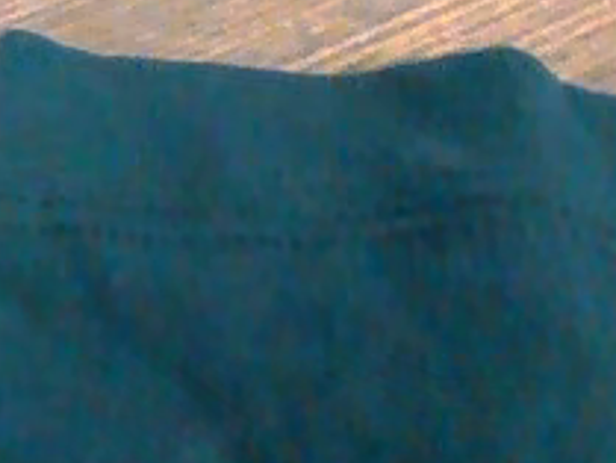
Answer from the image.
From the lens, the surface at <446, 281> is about 11 centimetres away.
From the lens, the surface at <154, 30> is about 14 centimetres away.
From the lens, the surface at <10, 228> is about 11 centimetres away.
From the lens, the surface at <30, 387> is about 11 centimetres away.
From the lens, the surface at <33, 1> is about 14 centimetres away.
